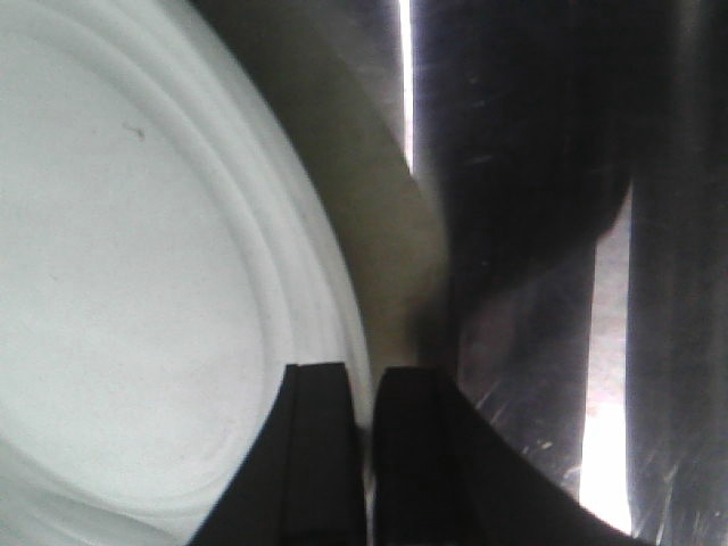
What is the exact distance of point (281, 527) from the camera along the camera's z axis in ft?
0.213

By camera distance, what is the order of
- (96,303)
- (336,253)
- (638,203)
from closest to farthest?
(638,203)
(336,253)
(96,303)

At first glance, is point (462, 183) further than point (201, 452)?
No

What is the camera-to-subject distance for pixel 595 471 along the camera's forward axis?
0.398 feet

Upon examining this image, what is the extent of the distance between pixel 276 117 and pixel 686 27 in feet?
0.247

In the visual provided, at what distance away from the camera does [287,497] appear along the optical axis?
0.231 ft

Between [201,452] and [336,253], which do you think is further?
[201,452]

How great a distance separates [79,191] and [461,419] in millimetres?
104

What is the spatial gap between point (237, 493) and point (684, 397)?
0.284 feet

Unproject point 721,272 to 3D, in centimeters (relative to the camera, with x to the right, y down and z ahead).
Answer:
(6.3, 0.3, 10.0)

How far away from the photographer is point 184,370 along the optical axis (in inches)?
5.75

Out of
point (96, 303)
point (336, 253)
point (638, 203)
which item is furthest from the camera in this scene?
point (96, 303)

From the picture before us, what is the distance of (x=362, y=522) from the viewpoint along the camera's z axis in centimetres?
7.1

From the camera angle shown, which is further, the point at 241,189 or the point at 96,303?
the point at 96,303

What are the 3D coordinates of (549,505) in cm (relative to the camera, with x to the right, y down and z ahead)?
(2.2, 2.9, 6.6)

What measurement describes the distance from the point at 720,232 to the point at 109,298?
13.6 cm

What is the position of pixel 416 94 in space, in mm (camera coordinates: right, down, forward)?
(10, -30, 106)

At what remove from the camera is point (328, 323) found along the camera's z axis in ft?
0.394

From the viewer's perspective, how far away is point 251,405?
14.3 cm

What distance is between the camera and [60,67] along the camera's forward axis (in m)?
0.124

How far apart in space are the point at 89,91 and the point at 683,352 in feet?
0.435

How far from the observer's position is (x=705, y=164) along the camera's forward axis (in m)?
0.096

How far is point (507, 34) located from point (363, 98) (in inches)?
1.14
